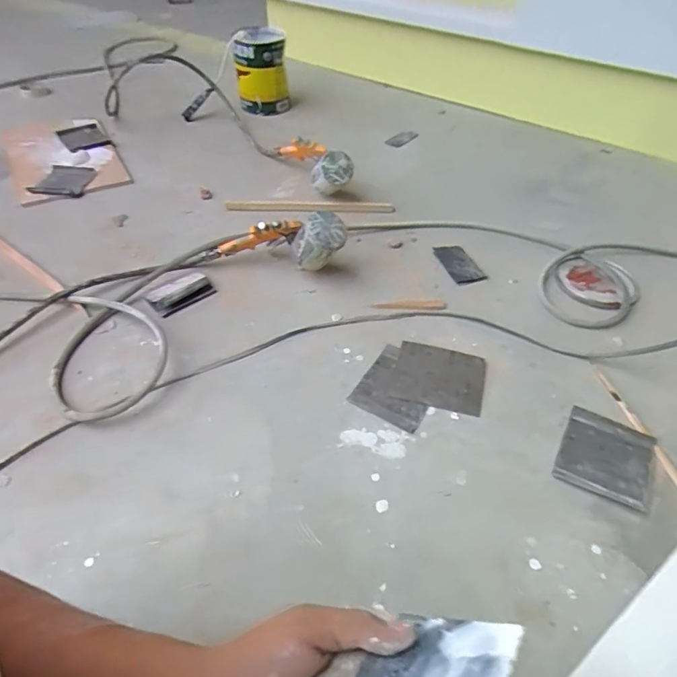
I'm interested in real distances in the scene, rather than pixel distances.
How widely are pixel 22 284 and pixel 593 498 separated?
39.93 inches

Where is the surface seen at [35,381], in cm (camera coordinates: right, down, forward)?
(-47.1, 6.6, 71.0)

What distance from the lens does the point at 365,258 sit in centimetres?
97.6

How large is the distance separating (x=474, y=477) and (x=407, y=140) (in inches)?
42.20

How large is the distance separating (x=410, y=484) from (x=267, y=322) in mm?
375

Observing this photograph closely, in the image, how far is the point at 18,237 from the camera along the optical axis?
107.6 cm

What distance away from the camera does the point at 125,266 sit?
0.966 m

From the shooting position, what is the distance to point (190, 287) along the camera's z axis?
0.874 metres

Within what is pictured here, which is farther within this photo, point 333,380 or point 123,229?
point 123,229

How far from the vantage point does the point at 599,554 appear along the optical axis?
0.559 m

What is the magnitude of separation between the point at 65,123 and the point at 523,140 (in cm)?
143.0

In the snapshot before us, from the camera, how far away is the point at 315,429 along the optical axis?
67.3 cm

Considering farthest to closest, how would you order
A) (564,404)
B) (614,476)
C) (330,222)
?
(330,222), (564,404), (614,476)

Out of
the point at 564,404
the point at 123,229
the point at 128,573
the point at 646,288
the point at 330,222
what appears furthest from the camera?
the point at 123,229

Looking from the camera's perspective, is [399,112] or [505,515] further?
[399,112]

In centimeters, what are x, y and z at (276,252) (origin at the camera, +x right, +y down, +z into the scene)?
(-12.8, -17.9, 95.4)

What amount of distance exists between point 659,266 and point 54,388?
116.6cm

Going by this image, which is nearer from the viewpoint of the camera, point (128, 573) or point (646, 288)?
point (128, 573)

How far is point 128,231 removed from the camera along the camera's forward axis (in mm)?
1038

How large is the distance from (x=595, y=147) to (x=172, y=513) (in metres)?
1.479

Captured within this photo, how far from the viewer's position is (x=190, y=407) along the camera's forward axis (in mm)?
695

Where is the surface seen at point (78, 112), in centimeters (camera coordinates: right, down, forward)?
(-89.8, -78.2, 157.7)

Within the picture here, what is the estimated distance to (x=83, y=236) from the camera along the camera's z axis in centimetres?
102.9
